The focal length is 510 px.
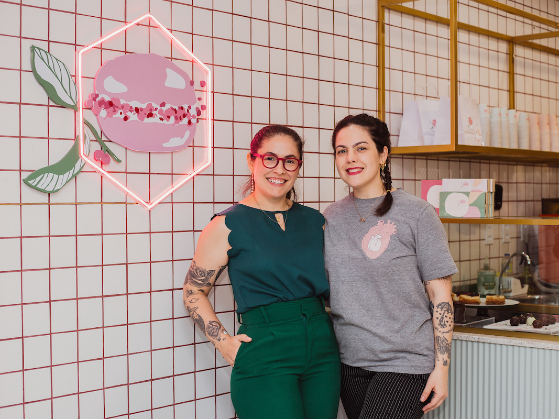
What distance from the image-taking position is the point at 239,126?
242 cm

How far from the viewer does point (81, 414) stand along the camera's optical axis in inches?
79.2

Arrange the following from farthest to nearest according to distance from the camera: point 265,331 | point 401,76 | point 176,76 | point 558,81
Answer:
point 558,81, point 401,76, point 176,76, point 265,331

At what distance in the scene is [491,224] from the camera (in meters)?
2.52

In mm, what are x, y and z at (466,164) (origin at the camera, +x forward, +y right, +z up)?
(3442, 1271, 309)

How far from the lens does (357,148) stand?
1.87 metres

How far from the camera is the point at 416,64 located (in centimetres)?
313

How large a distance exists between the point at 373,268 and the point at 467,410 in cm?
108

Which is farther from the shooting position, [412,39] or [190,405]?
[412,39]

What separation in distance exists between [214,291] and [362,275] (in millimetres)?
830

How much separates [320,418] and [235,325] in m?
0.75

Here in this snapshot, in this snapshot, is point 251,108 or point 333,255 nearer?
point 333,255

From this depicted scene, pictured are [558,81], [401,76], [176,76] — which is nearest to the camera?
[176,76]

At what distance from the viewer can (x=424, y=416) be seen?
97.5 inches

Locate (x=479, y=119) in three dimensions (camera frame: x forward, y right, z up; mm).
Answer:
(2912, 1151, 521)

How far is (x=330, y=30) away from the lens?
108 inches

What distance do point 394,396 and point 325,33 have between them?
73.9 inches

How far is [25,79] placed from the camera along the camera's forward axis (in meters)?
1.89

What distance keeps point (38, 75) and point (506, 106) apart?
3136mm

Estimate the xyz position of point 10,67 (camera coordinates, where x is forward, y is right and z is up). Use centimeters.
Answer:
(187, -98, 52)

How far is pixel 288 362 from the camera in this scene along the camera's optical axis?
175cm

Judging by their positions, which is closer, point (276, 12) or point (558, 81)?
point (276, 12)
